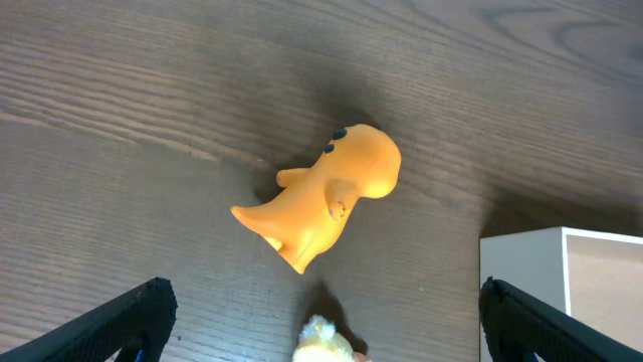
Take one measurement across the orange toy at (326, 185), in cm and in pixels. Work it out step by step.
Physical size ≈ 12.8 cm
Opposite edges: (267, 240), (384, 133)
Size in the image = √((384 - 267)² + (240 - 133)²) = 159 px
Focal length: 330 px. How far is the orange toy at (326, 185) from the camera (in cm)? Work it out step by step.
Depth = focal length × physical size / size in the image = 330 × 12.8 / 159 = 26.6 cm
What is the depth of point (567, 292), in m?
0.212
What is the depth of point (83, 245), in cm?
27.6
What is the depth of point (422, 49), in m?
0.371
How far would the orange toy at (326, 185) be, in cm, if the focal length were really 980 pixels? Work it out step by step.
Depth = focal length × physical size / size in the image = 980 × 12.8 / 159 = 78.9 cm
